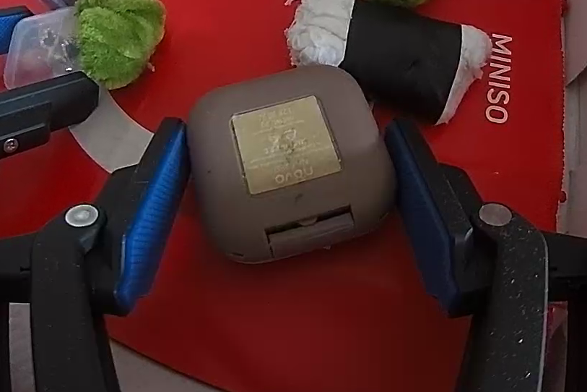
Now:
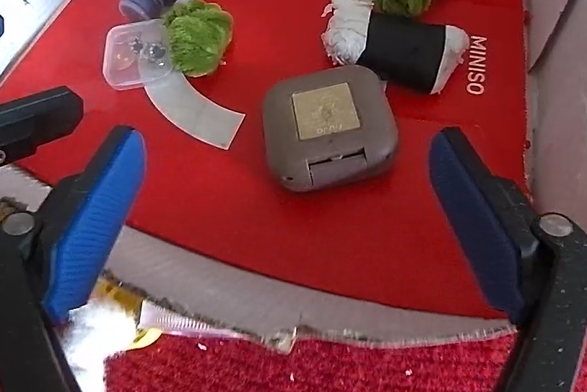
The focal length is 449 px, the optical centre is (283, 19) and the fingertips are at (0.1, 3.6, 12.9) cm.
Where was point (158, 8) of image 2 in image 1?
out of view
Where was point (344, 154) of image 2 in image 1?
[319, 216]
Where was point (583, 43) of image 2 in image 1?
out of view
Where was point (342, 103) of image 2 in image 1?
[309, 132]
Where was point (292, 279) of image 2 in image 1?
[233, 390]
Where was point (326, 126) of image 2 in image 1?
[289, 170]
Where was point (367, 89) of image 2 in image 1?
[346, 108]
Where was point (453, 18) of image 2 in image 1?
[469, 11]
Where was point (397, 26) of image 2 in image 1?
[391, 24]
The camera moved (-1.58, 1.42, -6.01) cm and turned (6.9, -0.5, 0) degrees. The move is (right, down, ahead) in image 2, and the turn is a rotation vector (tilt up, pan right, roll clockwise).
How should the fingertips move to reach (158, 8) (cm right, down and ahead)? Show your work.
Match in image 1: out of view, so can't triangulate
Depth ≈ 22.3 cm
Right of the camera ≈ -6.4 cm
Down from the camera ≈ -0.6 cm
Offset = (right, down, depth) - fingertips = (-6.4, -0.6, 22.3) - (0.1, 3.6, 12.9) = (-6.5, -4.2, 9.4) cm
Would the fingertips close on that exact spot? no
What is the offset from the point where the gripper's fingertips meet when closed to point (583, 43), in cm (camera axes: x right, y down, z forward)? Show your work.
Match in image 1: out of view, so can't triangulate
Depth ≈ 13.5 cm
Right of the camera ≈ 10.7 cm
Down from the camera ≈ 0.9 cm
Offset = (right, down, depth) - fingertips = (10.7, 0.9, 13.5) - (0.1, 3.6, 12.9) = (10.6, -2.7, 0.6) cm
Would the fingertips close on that exact spot? no
